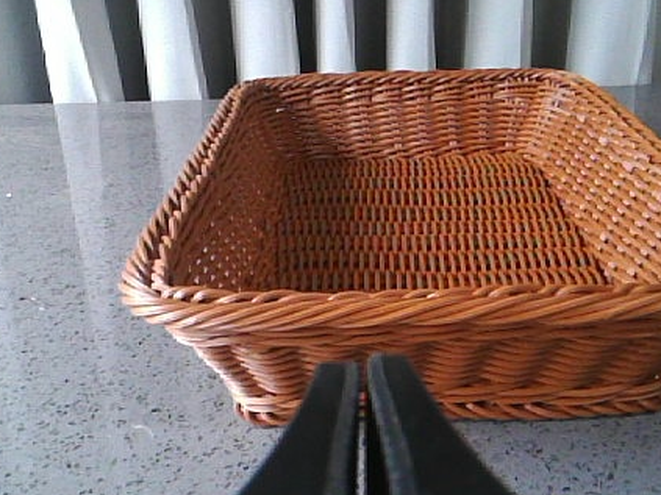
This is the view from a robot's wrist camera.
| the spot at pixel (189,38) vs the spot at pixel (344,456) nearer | The spot at pixel (344,456). |
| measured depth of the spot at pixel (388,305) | 9.6 in. |
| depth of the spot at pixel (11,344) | 14.4 in. |
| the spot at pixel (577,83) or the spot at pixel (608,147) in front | The spot at pixel (608,147). |
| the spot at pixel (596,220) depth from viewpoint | 16.0 in. |
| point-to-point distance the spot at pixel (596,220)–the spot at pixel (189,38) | 18.3 in. |
